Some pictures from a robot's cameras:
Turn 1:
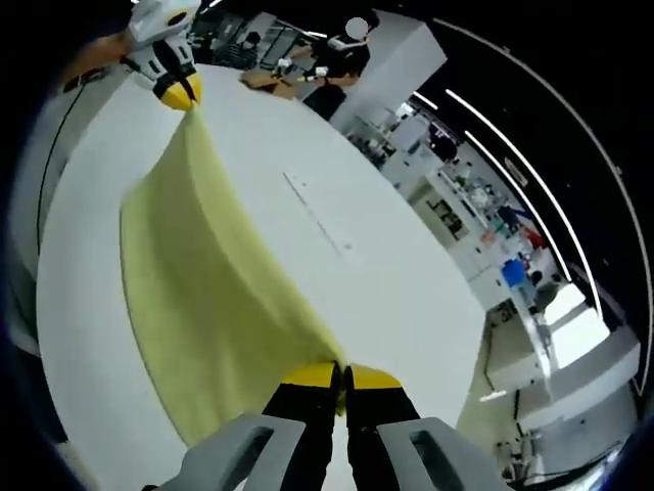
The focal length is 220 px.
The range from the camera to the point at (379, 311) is 40.7 cm.
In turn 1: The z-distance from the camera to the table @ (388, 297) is 44.8 cm.
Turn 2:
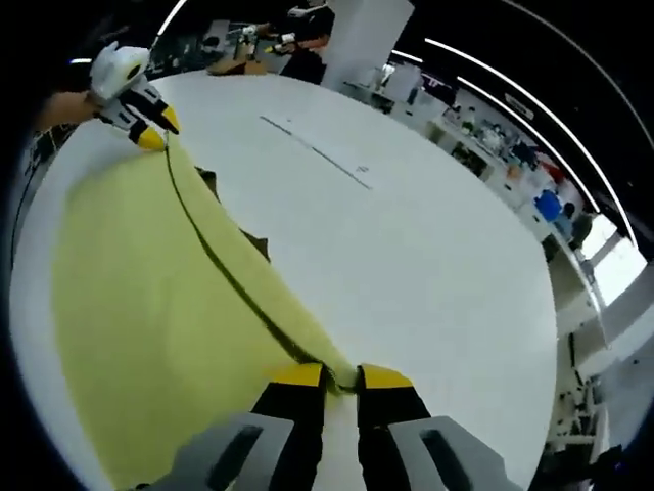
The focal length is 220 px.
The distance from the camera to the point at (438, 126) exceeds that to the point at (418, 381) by 155.4 cm.
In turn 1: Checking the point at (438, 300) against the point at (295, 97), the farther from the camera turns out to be the point at (295, 97).
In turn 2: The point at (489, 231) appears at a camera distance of 34.6 cm.
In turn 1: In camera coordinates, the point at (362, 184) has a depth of 74.0 cm.
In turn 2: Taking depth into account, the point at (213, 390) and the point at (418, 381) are 13.6 cm apart.
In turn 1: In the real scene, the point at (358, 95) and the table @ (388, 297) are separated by 282.4 cm, point to point.
